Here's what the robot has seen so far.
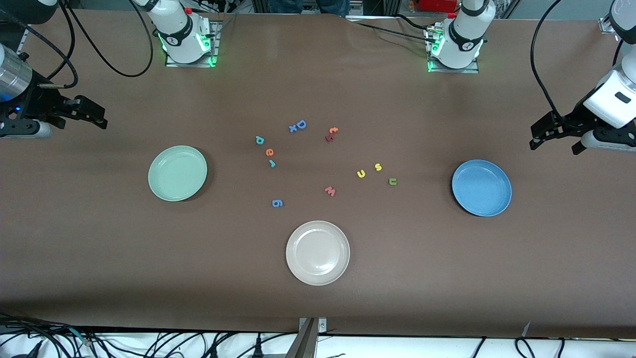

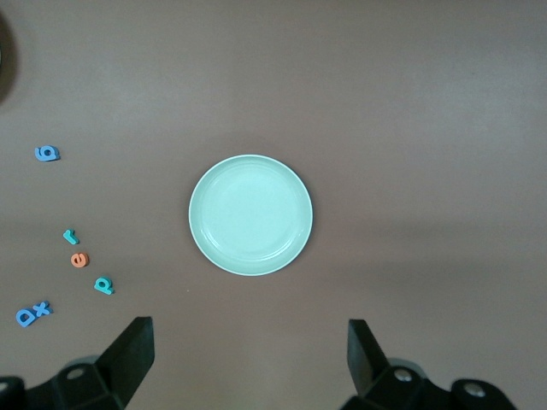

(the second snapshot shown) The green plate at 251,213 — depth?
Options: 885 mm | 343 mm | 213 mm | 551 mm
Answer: 551 mm
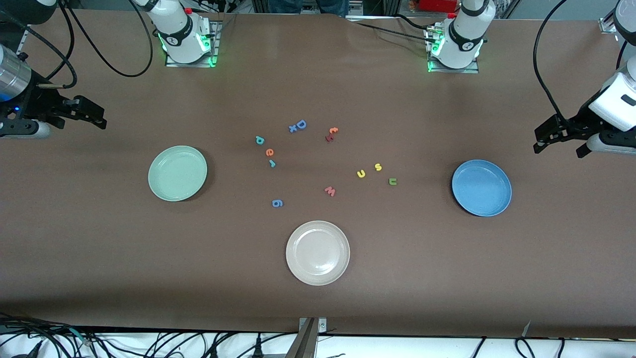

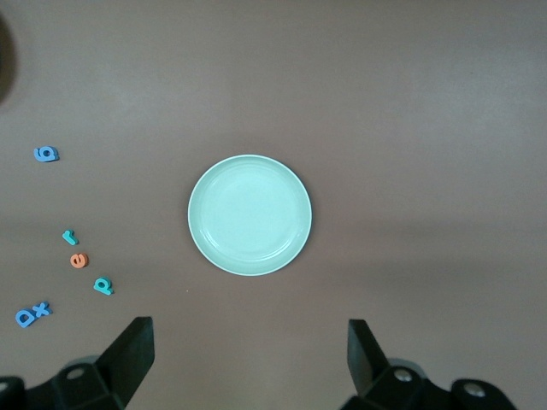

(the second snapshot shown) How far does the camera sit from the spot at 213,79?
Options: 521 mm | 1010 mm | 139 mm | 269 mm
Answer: 521 mm
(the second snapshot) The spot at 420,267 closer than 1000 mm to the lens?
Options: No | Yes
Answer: Yes
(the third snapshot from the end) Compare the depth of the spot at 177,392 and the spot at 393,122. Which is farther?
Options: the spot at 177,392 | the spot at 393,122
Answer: the spot at 177,392
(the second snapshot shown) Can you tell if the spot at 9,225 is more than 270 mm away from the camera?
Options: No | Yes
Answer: Yes
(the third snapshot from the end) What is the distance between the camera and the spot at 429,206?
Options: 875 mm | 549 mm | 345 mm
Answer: 549 mm
